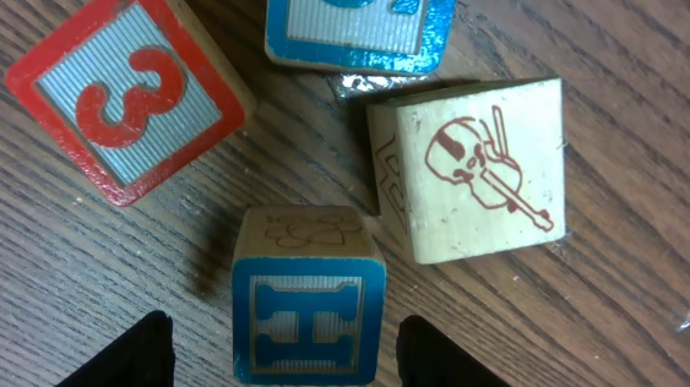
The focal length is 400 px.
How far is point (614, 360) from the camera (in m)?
0.123
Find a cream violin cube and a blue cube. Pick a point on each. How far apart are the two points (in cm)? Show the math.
Cream violin cube: pixel (477, 165), depth ≈ 7.2 cm
Blue cube: pixel (360, 15), depth ≈ 6.4 cm
Gap across the image ≈ 3.3 cm
Depth gap = 7.2 - 6.4 = 0.8 cm
Total distance = √(gap across the image² + depth gap²) = √(3.3² + 0.8²) = 3.4 cm
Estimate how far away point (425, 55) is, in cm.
6.6
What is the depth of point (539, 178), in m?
0.073
